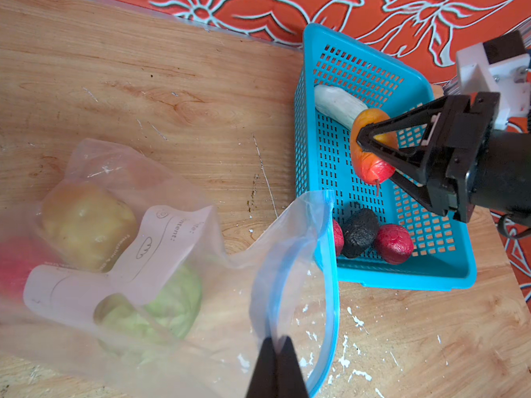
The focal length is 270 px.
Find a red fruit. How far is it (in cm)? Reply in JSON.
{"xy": [393, 244], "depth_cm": 40.1}
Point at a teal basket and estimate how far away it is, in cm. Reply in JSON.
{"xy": [341, 62], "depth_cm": 44.9}
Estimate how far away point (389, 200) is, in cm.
49.4
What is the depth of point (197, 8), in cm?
45.3
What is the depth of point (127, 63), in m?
0.374
